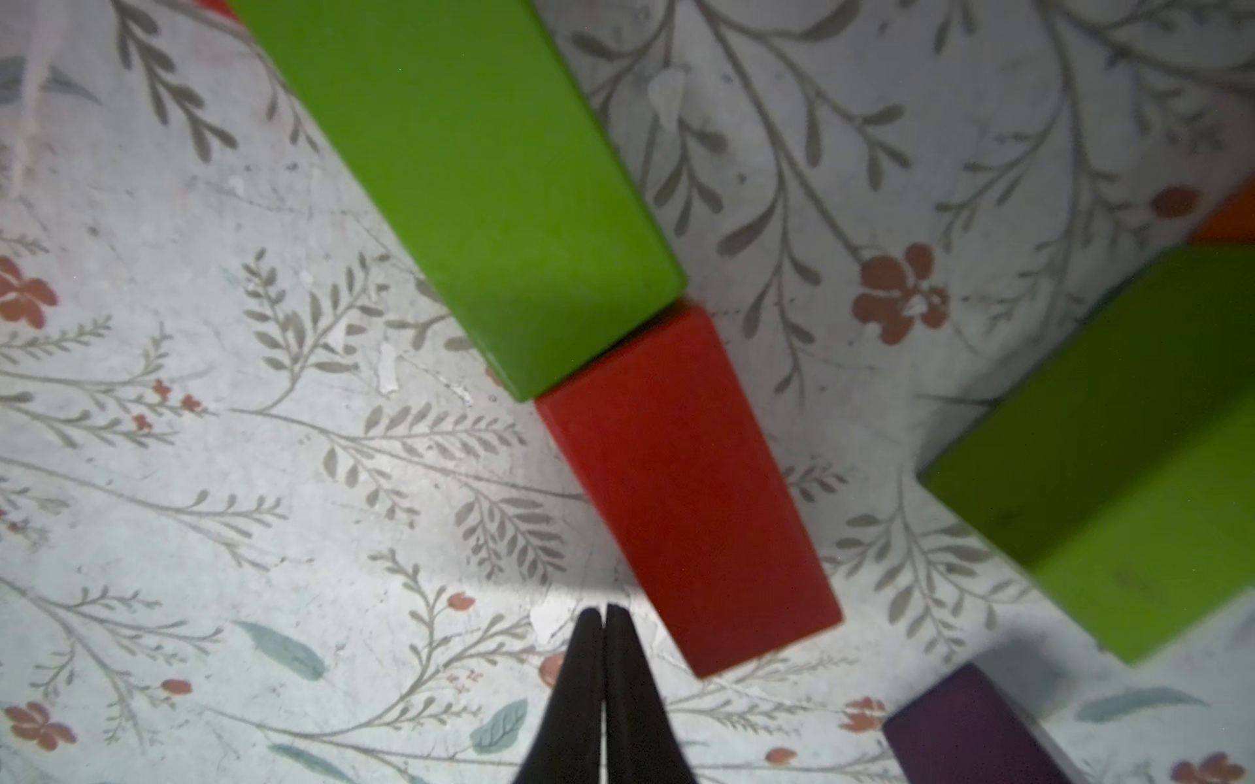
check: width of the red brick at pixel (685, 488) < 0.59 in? no
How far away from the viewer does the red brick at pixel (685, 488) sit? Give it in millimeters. I'd say 69 mm.
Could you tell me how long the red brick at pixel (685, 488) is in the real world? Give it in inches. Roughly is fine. I'd put the red brick at pixel (685, 488) at 2 in.
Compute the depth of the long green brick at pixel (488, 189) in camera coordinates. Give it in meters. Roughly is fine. 0.06 m or so.
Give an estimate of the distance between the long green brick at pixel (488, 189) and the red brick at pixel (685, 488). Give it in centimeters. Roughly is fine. Looks like 5 cm.
